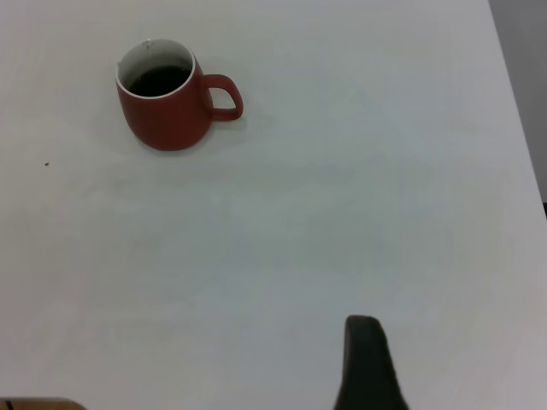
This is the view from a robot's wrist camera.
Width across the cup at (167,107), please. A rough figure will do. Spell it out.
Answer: Ninety-five millimetres
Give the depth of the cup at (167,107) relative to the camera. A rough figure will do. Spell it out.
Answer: Five hundred twenty-five millimetres
